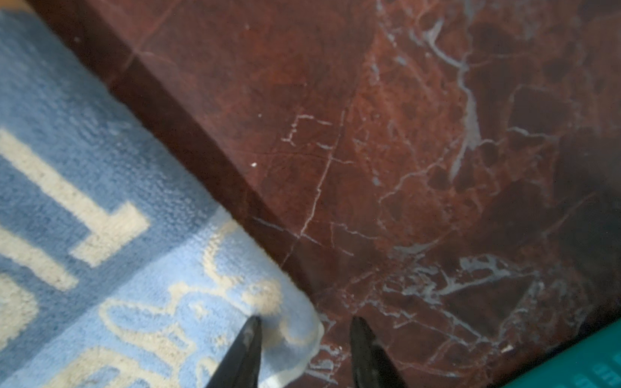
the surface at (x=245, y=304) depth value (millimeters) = 97
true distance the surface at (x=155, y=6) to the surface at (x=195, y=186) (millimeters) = 48
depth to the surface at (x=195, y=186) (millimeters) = 82
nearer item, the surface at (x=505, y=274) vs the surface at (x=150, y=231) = surface at (x=150, y=231)
